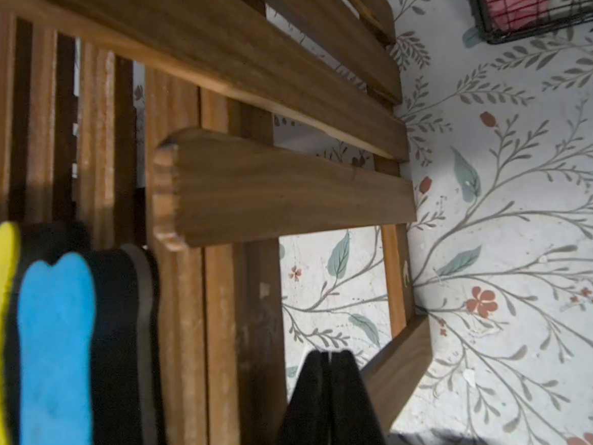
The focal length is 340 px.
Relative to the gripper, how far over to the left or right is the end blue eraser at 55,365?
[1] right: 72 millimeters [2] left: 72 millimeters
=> [2] left: 72 millimeters
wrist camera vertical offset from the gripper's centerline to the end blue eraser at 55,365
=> up: 7 millimeters
